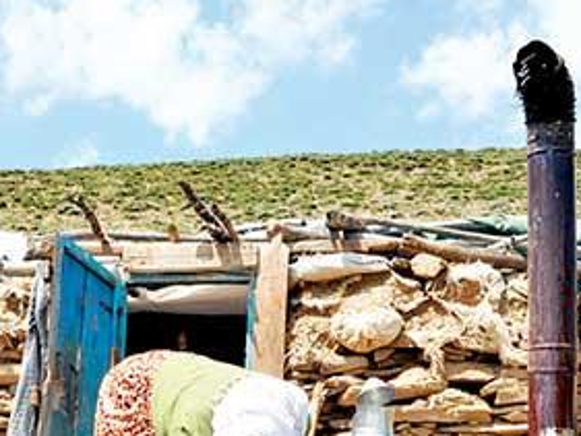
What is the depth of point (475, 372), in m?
8.062
